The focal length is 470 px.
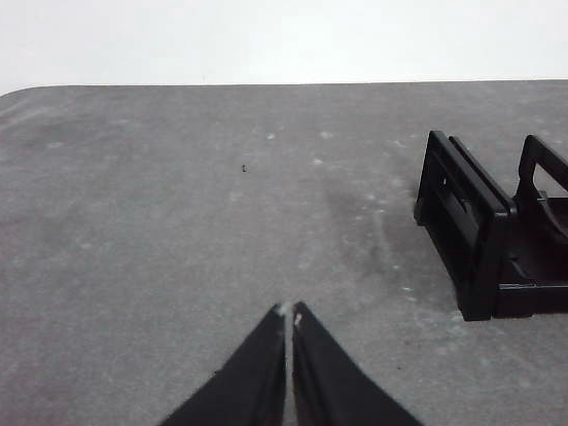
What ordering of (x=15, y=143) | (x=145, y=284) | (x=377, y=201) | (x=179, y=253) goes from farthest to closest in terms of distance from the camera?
(x=15, y=143) > (x=377, y=201) > (x=179, y=253) > (x=145, y=284)

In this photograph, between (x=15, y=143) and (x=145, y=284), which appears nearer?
(x=145, y=284)

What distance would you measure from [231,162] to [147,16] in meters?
0.32

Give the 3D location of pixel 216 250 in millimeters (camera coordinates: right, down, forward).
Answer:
(-52, 29, 358)

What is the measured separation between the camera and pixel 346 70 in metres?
0.72

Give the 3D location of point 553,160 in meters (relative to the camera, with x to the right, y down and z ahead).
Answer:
(0.185, -0.037, 0.321)

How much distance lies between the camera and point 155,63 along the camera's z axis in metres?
0.70

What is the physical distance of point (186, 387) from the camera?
255 mm

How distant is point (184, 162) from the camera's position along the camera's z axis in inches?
19.25

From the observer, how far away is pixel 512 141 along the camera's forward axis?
0.53 meters

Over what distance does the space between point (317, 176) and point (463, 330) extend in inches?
8.60

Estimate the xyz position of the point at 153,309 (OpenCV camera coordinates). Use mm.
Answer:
(-84, 62, 305)

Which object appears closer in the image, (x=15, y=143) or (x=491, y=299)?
(x=491, y=299)

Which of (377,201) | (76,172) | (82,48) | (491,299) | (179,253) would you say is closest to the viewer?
(491,299)

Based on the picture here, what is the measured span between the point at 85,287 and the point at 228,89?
1.487 ft

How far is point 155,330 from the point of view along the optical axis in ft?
0.95

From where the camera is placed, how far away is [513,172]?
46.8 cm

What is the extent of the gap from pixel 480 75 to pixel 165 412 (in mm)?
694

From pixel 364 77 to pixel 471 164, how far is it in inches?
18.04

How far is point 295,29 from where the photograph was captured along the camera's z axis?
68.8cm

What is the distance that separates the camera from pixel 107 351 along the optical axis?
276 millimetres

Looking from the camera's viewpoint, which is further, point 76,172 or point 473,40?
point 473,40

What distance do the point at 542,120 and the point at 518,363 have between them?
42.5 cm
